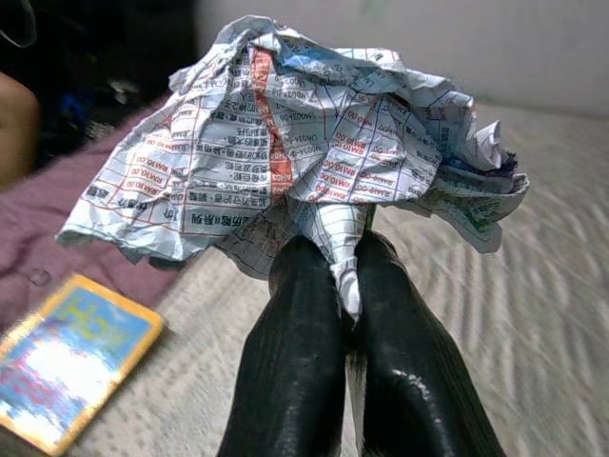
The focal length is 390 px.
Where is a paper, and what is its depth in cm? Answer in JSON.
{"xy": [276, 142], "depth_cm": 9.6}
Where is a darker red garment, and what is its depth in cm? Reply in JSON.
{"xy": [30, 268], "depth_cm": 54.6}
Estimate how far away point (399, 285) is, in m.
0.07
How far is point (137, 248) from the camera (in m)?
0.09
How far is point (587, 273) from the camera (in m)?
0.64
